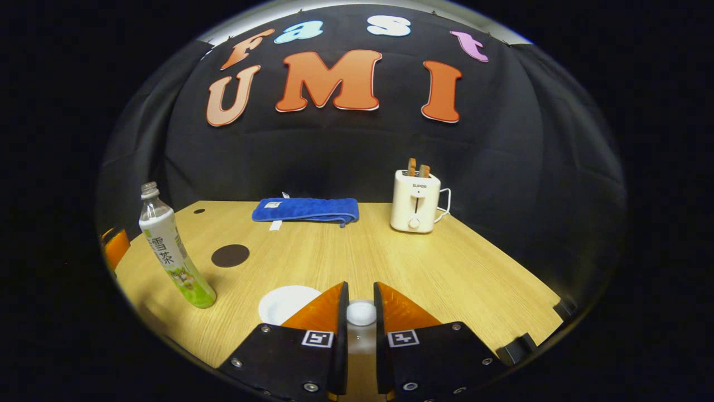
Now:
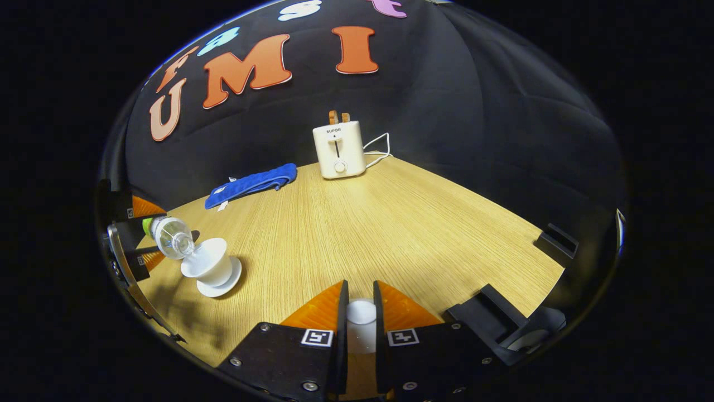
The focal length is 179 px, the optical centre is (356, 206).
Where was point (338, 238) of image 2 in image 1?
[425, 300]
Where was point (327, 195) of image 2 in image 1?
[400, 250]
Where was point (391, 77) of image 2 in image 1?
[468, 131]
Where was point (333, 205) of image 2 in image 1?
[411, 262]
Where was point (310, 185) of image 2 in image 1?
[378, 232]
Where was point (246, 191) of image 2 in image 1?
[306, 217]
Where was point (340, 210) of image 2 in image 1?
[419, 270]
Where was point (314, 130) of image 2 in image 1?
[397, 178]
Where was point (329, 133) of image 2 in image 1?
[414, 187]
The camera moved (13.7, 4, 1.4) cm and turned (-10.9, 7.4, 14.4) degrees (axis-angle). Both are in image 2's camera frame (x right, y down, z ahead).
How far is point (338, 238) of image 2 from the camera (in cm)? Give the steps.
Same point in image 1: (425, 300)
Lens distortion: too large to triangulate
Depth by eye ≈ 25.8 cm
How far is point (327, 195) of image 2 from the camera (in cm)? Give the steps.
Same point in image 1: (400, 250)
Lens distortion: too large to triangulate
Depth by eye ≈ 41.3 cm
